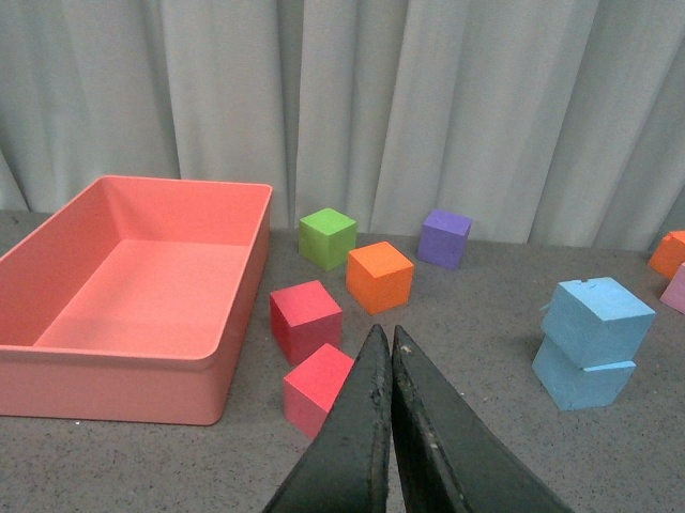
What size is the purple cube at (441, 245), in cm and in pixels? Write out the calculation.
True size ≈ 8.0 cm
Edge pixels: (436, 264), (450, 212)
Size in the image = √((450 − 436)² + (264 − 212)²) = 54 px
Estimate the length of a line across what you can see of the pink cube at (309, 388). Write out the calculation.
True size ≈ 8.0 cm
Edge pixels: (292, 424), (331, 345)
Size in the image = √((331 − 292)² + (424 − 345)²) = 88 px
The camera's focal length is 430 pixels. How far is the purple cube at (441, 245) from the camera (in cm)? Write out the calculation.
Depth = focal length × true size ÷ size in the image = 430 × 8.0 ÷ 54 = 63.7 cm
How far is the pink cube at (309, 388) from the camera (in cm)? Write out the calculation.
Depth = focal length × true size ÷ size in the image = 430 × 8.0 ÷ 88 = 39.1 cm
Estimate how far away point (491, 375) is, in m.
0.468
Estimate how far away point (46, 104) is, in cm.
63.4
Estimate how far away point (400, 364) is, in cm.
8.4
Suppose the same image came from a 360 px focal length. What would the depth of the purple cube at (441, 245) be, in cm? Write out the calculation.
Depth = focal length × true size ÷ size in the image = 360 × 8.0 ÷ 54 = 53.3 cm
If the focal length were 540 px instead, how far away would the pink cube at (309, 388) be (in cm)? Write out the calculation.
Depth = focal length × true size ÷ size in the image = 540 × 8.0 ÷ 88 = 49.1 cm
